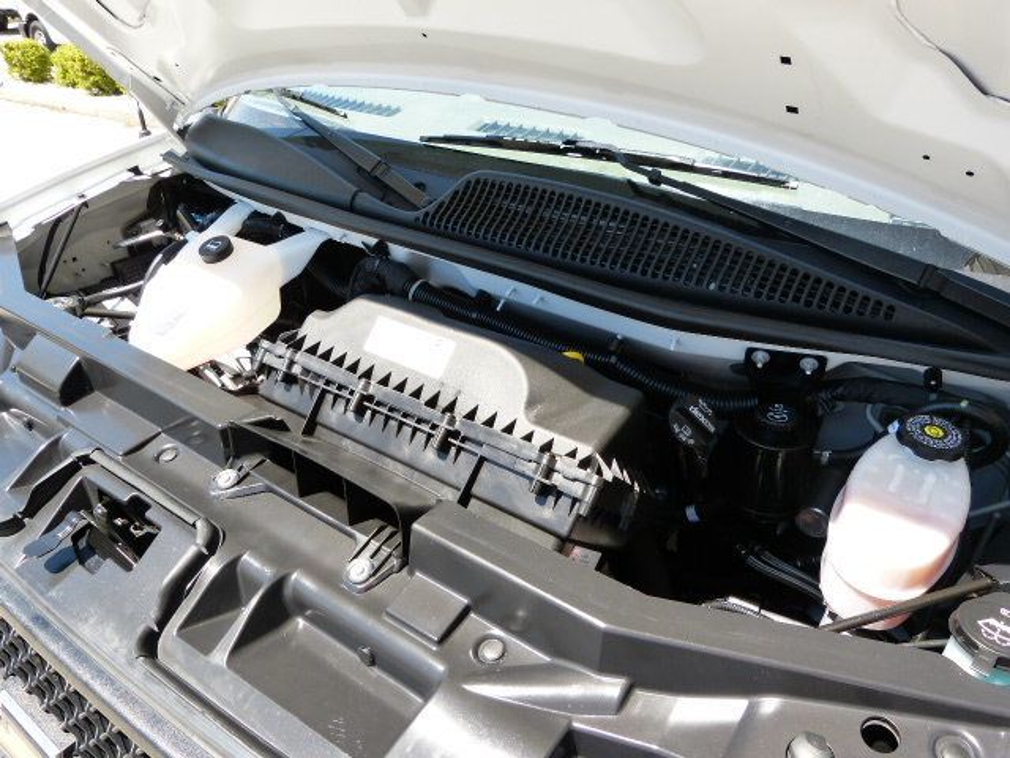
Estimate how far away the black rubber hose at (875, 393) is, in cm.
65.7
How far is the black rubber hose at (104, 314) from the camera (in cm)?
115.0
